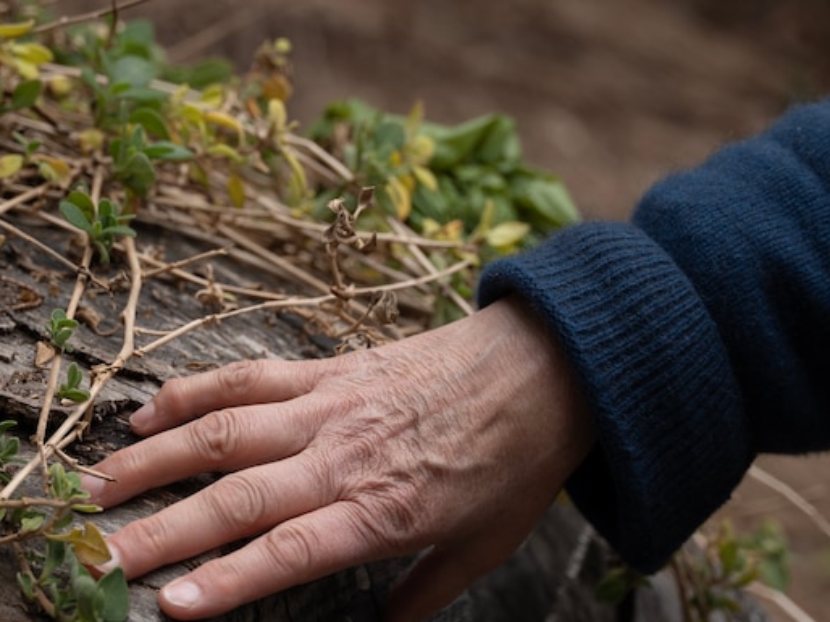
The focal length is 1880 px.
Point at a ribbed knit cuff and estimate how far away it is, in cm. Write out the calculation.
Location: (637, 382)
Edges: (582, 223), (691, 533)
Apparent size = √((691 - 582)² + (533 - 223)²) = 329 px
Actual size ≈ 11.0 cm
Distance from the camera = focal length · actual size / apparent size = 1880 · 11.0 / 329 = 62.9 cm
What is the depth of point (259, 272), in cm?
70.1
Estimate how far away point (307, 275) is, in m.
0.693
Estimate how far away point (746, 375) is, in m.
0.653
